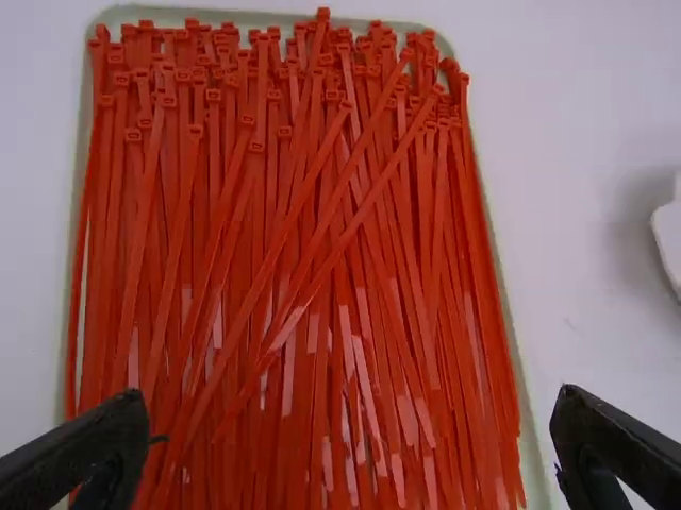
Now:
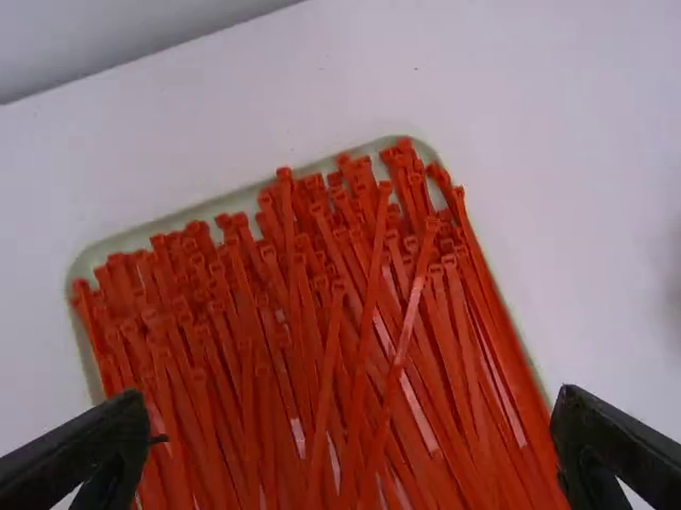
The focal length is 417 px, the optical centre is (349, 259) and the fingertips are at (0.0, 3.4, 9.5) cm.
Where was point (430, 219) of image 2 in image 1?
[435, 90]
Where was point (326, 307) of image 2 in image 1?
[329, 119]
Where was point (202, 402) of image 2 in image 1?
[190, 155]
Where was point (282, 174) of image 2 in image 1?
[322, 12]
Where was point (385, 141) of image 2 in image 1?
[413, 27]
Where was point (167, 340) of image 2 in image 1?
[175, 93]
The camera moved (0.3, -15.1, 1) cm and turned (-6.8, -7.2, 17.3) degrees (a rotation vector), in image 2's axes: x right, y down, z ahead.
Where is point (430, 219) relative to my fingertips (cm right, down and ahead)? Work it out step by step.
Same point in image 1: (435, 90)
Lens distortion: small
Without the rotation = (435, 90) rotated by (6.8, 7.2, -17.3) degrees = (430, -4)
Parallax in y = -4 − 219 = -223 px
Pixels from centre = -4 − 259 = -263 px
Depth = (focal length × move down − pixels from centre × move ahead) ÷ parallax = (417 × (-15.1) − (-263) × 1) ÷ (-223) = (-6296.7 − (-263)) ÷ (-223) = -6033.7 ÷ (-223) = 27.1 cm
Right of the camera = (x − centre x) × depth ÷ focal length = (430 − 349) × 27.1 ÷ 417 = 5.3 cm
Down from the camera = (y − centre y) × depth ÷ focal length = (219 − 259) × 27.1 ÷ 417 = -2.6 cm
From the fingertips = (right, down, depth) − fingertips = (5.3, -2.6, 27.1) − (0.0, 3.4, 9.5) = (5.3, -6.0, 17.6) cm
Would closing now pinch that exact spot? no
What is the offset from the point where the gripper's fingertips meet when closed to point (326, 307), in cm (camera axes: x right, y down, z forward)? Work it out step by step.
Same point in image 1: (329, 119)
Lens distortion: small
Without the rotation = (329, 119) rotated by (6.8, 7.2, -17.3) degrees = (331, 68)
Parallax in y = 68 − 307 = -239 px
Pixels from centre = 68 − 259 = -191 px
Depth = (focal length × move down − pixels from centre × move ahead) ÷ parallax = (417 × (-15.1) − (-191) × 1) ÷ (-239) = (-6296.7 − (-191)) ÷ (-239) = -6105.7 ÷ (-239) = 25.5 cm
Right of the camera = (x − centre x) × depth ÷ focal length = (326 − 349) × 25.5 ÷ 417 = -1.4 cm
Down from the camera = (y − centre y) × depth ÷ focal length = (307 − 259) × 25.5 ÷ 417 = 2.9 cm
From the fingertips = (right, down, depth) − fingertips = (-1.4, 2.9, 25.5) − (0.0, 3.4, 9.5) = (-1.4, -0.5, 16.0) cm
Would closing now pinch that exact spot? no
